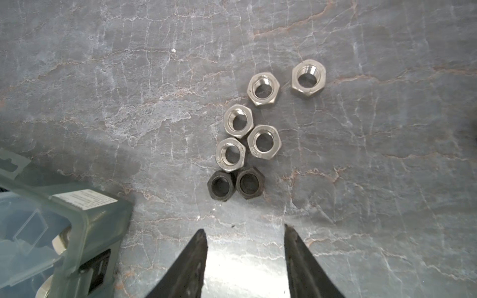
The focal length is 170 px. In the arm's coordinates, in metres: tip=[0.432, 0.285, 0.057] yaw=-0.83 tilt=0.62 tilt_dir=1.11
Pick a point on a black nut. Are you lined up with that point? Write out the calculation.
Black nut: at (250, 179)
Where the gripper would land if lowered vertically: (255, 215)
Error right in the image ≈ -0.002 m
Error up in the image ≈ 0.028 m
Image right, in the arm's axes = (cos(yaw), sin(yaw)) = (cos(-0.83), sin(-0.83)) = (0.675, -0.738)
Image up, in the arm's axes = (-sin(yaw), cos(yaw)) = (0.738, 0.675)
Move = error right × image right + error up × image up = -0.002 × (0.675, -0.738) + 0.028 × (0.738, 0.675) = (0.019, 0.020) m
Target = tip + move = (0.432, 0.285) + (0.019, 0.020) = (0.451, 0.305) m
Distance to move = √(0.019² + 0.020²) = 0.028 m
Lined up (within 0.02 m)? 0.028 ≥ 0.02, so no
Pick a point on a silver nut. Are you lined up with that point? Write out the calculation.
Silver nut: at (260, 129)
Where the gripper would land if lowered vertically: (255, 215)
Error right in the image ≈ 0.007 m
Error up in the image ≈ 0.063 m
Image right, in the arm's axes = (cos(yaw), sin(yaw)) = (cos(-0.83), sin(-0.83)) = (0.675, -0.738)
Image up, in the arm's axes = (-sin(yaw), cos(yaw)) = (0.738, 0.675)
Move = error right × image right + error up × image up = 0.007 × (0.675, -0.738) + 0.063 × (0.738, 0.675) = (0.051, 0.037) m
Target = tip + move = (0.432, 0.285) + (0.051, 0.037) = (0.483, 0.322) m
Distance to move = √(0.051² + 0.037²) = 0.063 m
Lined up (within 0.02 m)? 0.063 ≥ 0.02, so no
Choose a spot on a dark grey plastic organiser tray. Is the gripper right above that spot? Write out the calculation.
Dark grey plastic organiser tray: at (73, 267)
Where the gripper would land if lowered vertically: (255, 215)
Error right in the image ≈ -0.117 m
Error up in the image ≈ -0.026 m
Image right, in the arm's axes = (cos(yaw), sin(yaw)) = (cos(-0.83), sin(-0.83)) = (0.675, -0.738)
Image up, in the arm's axes = (-sin(yaw), cos(yaw)) = (0.738, 0.675)
Move = error right × image right + error up × image up = -0.117 × (0.675, -0.738) + (-0.026) × (0.738, 0.675) = (-0.098, 0.069) m
Target = tip + move = (0.432, 0.285) + (-0.098, 0.069) = (0.334, 0.354) m
Distance to move = √((-0.098)² + 0.069²) = 0.120 m
Lined up (within 0.02 m)? 0.120 ≥ 0.02, so no
